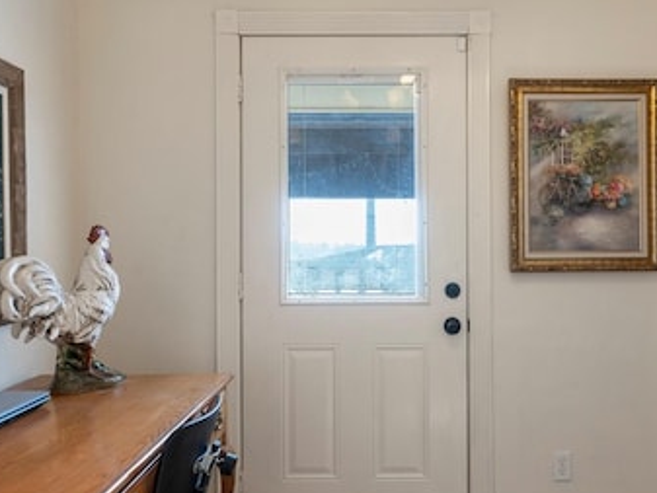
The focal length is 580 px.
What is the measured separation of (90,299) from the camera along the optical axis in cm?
179

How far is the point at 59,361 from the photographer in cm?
183

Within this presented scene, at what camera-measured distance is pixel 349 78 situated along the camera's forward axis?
233 centimetres

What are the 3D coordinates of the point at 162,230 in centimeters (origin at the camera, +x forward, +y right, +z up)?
(237, -65, 6)

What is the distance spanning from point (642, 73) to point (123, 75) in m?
2.06

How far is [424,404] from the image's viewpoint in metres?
2.31

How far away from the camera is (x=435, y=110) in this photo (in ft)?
7.52

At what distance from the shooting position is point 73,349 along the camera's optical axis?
5.98ft

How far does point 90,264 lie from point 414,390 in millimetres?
1281

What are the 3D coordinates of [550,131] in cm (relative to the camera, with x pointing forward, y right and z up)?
(223, 88, 45)

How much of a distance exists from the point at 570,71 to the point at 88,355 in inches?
79.8

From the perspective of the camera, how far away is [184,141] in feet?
7.75

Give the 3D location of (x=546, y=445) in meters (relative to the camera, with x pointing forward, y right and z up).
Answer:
(2.27, 0.88, -0.80)

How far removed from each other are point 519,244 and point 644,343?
2.14 feet

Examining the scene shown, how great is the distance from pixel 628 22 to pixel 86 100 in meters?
2.17

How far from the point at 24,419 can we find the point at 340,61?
1.63 meters

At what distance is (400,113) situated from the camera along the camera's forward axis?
2315 millimetres

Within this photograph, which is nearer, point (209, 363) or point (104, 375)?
point (104, 375)

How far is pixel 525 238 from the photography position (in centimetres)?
224

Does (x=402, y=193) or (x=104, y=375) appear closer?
(x=104, y=375)
